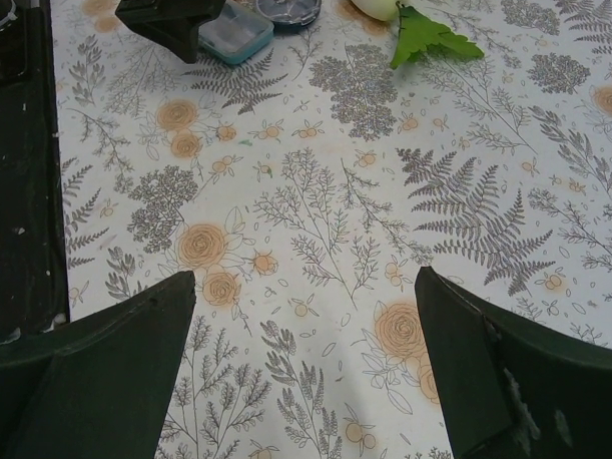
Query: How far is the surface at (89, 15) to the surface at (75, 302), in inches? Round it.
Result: 14 inches
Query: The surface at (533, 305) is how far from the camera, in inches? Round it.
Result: 11 inches
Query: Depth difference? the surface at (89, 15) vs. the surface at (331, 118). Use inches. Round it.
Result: 3 inches
